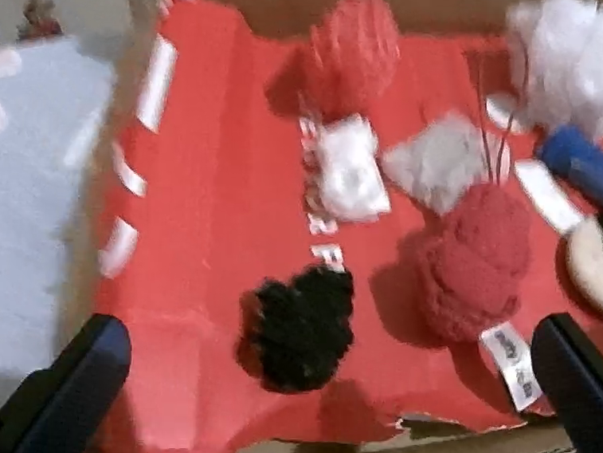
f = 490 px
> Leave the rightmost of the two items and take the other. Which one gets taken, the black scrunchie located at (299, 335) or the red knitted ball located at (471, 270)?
the black scrunchie
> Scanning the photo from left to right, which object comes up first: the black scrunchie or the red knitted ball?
the black scrunchie
